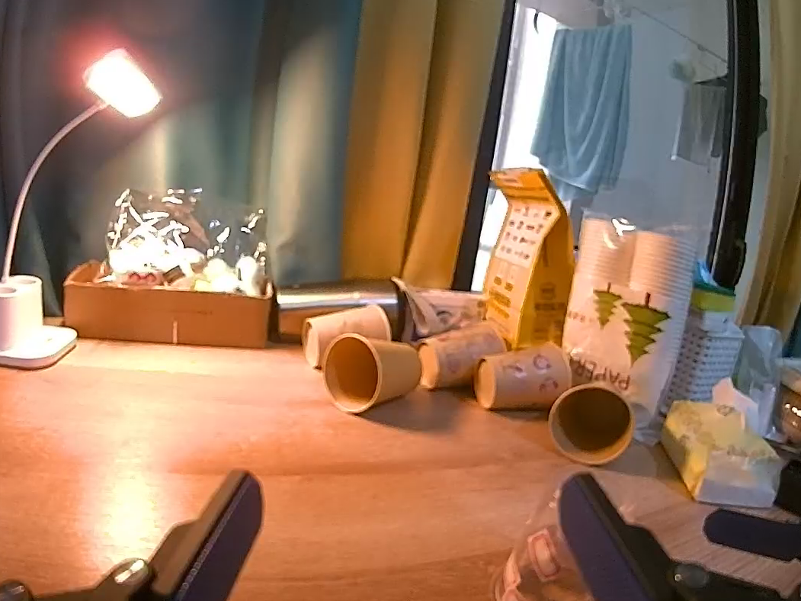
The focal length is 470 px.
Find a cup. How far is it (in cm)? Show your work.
Position in the image: (530, 377)
Endpoints: (474, 391), (570, 370)
Size in pixels = sqrt((570 - 474)^2 + (391 - 370)^2) = 98 px
Actual size: about 10.3 cm
Depth = focal length * actual size / size in pixels = 470 * 10.3 / 98 = 49.4 cm
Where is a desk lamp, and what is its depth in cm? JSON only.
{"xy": [18, 339], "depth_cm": 36.4}
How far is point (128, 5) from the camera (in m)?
0.389
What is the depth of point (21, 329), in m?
0.367
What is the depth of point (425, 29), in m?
0.487
